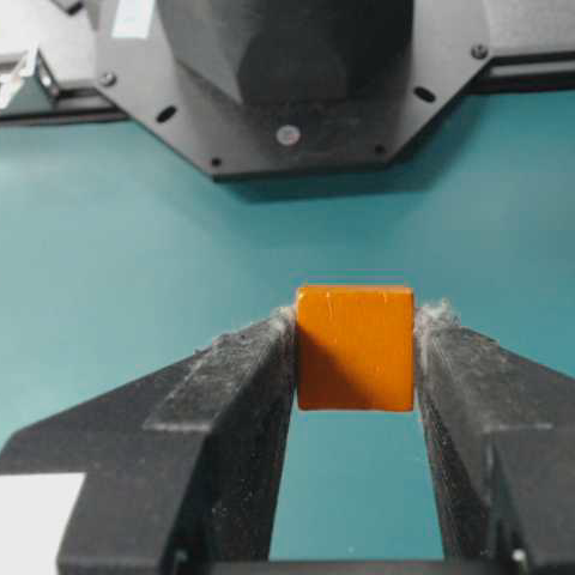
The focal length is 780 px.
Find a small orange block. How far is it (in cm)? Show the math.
Position in the image: (355, 346)
Edge pixels: (354, 285), (354, 410)
Size in pixels = 410 − 285 = 125 px
Real size ≈ 2.6 cm
Distance = focal length × real size / size in pixels = 780 × 2.6 / 125 = 16.2 cm
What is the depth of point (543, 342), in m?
0.350
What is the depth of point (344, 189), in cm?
38.4
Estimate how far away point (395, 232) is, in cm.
37.4
